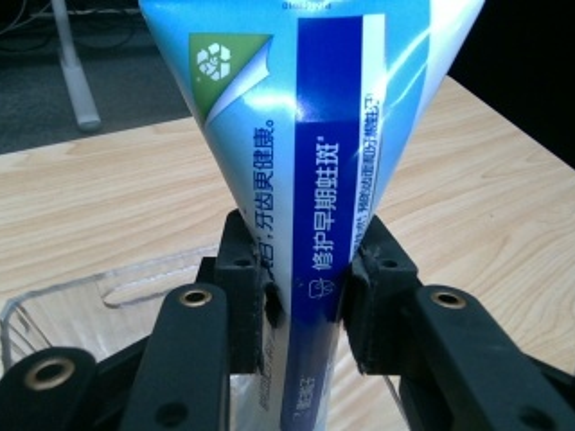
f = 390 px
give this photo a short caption gripper holding a blue toothpaste tube
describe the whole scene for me a black two-fingered gripper is holding a shiny blue and white tube with chinese writing upright in front of the camera. behind it is a light wood-grain table with a clear plastic container on the left. past the table edge there's a dark floor with a grey metal leg and some cables.
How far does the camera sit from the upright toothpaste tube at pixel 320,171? 74 millimetres
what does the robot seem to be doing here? picking up or placing a toothpaste tube
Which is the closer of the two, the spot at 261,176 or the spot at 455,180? the spot at 261,176
